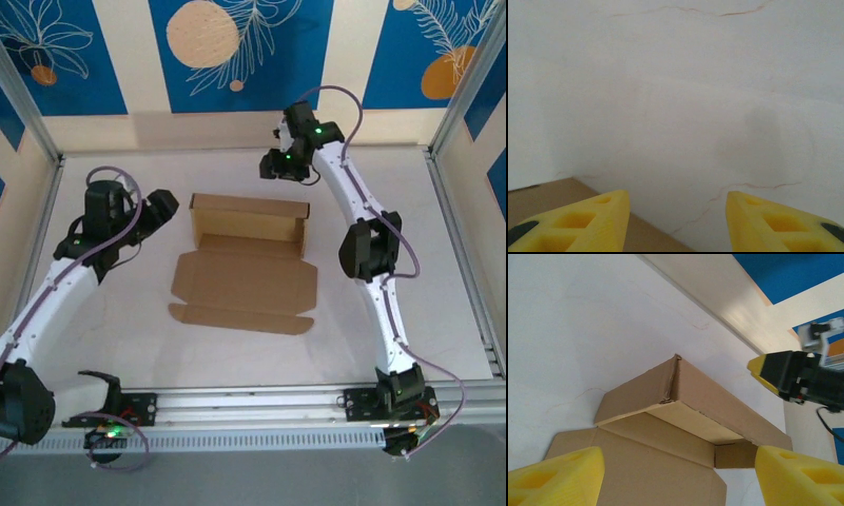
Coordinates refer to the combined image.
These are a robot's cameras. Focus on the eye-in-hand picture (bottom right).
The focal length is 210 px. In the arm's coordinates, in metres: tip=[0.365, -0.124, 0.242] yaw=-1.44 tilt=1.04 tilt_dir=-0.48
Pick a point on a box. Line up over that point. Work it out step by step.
Box: at (665, 437)
Going straight down, the gripper lands at: (550, 454)
Error right in the picture ≈ 0.180 m
Error up in the picture ≈ 0.027 m
Picture right, in the arm's axes = (cos(yaw), sin(yaw)) = (cos(-1.44), sin(-1.44)) = (0.130, -0.991)
Picture up, in the arm's axes = (-sin(yaw), cos(yaw)) = (0.991, 0.130)
Move = error right × picture right + error up × picture up = 0.180 × (0.130, -0.991) + 0.027 × (0.991, 0.130) = (0.050, -0.175) m
New position = tip + move = (0.365, -0.124) + (0.050, -0.175) = (0.415, -0.299) m
Distance to move = √(0.050² + (-0.175)²) = 0.182 m
Lined up already (within 0.02 m)? 0.182 ≥ 0.02, so no
